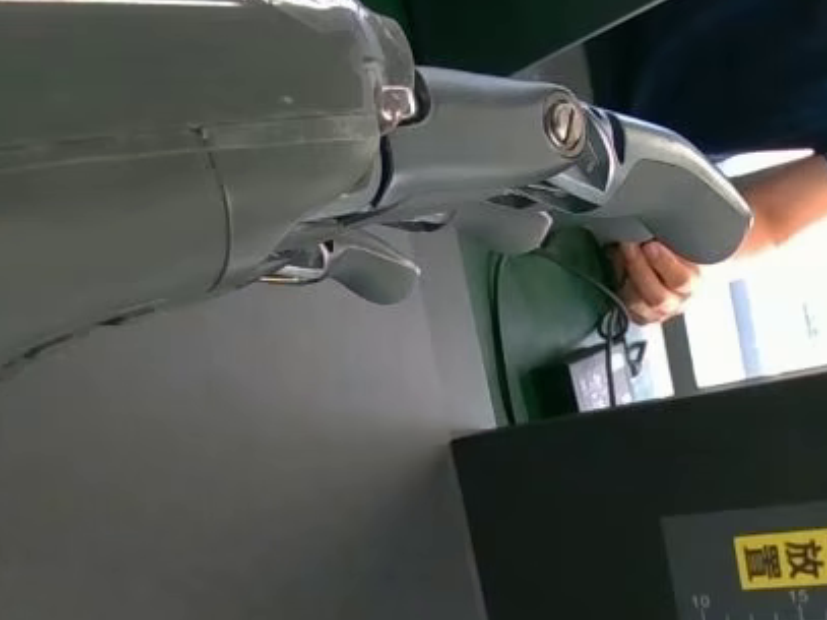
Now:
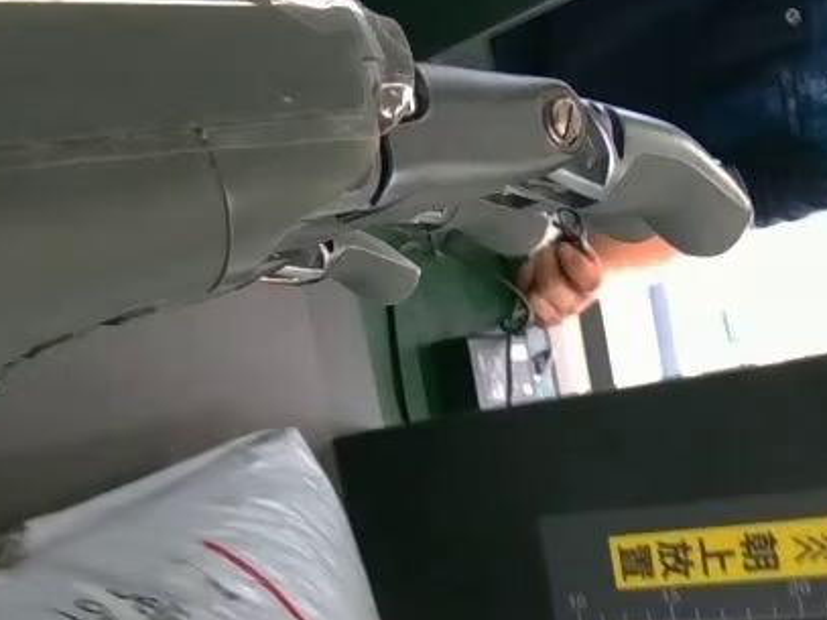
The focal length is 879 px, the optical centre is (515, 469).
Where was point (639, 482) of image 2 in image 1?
[764, 482]
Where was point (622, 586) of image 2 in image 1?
[748, 587]
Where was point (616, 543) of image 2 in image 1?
[742, 544]
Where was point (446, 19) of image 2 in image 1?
[553, 19]
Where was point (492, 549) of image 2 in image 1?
[612, 550]
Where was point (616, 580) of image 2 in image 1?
[742, 581]
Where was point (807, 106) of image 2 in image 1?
out of view
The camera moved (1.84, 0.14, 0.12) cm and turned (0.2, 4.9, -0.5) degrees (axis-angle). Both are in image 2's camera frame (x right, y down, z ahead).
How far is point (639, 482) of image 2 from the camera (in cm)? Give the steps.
Same point in image 1: (764, 482)
Lens distortion: small
Without the rotation = (764, 482) rotated by (-0.2, -4.9, 0.5) degrees = (684, 487)
Parallax in x = 684 − 639 = 45 px
Pixels from centre = 684 − 515 = 169 px
Depth = (focal length × move right − pixels from centre × move ahead) / parallax = (879 × 1.84 − 169 × 0.12) / 45 = (1617.36 − 20.28) / 45 = 1597.08 / 45 = 35.5 cm
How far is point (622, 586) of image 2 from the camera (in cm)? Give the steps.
Same point in image 1: (748, 587)
Lens distortion: small
Without the rotation = (748, 587) rotated by (-0.2, -4.9, 0.5) degrees = (668, 590)
Parallax in x = 668 − 622 = 46 px
Pixels from centre = 668 − 515 = 153 px
Depth = (focal length × move right − pixels from centre × move ahead) / parallax = (879 × 1.84 − 153 × 0.12) / 46 = (1617.36 − 18.36) / 46 = 1599 / 46 = 34.8 cm
